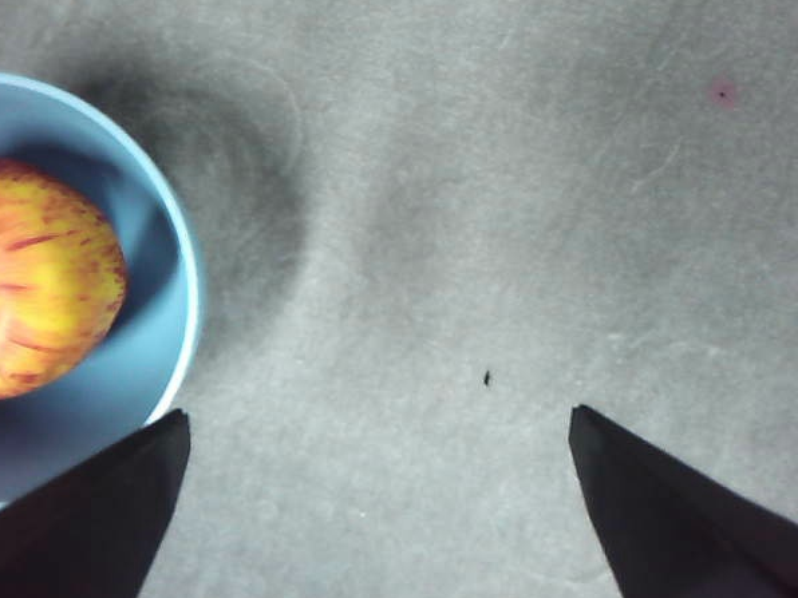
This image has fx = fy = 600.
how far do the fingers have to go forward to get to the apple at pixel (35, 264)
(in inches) Approximately 1.8 inches.
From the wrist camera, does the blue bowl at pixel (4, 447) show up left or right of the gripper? left
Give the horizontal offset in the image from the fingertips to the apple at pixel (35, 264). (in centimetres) Estimate: 9.1 centimetres left.
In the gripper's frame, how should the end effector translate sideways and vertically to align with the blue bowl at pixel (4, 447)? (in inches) It's 4.6 inches left and 1.7 inches down in the gripper's frame.
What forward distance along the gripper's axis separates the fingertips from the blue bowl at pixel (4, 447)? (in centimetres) About 5.2 centimetres, forward only.
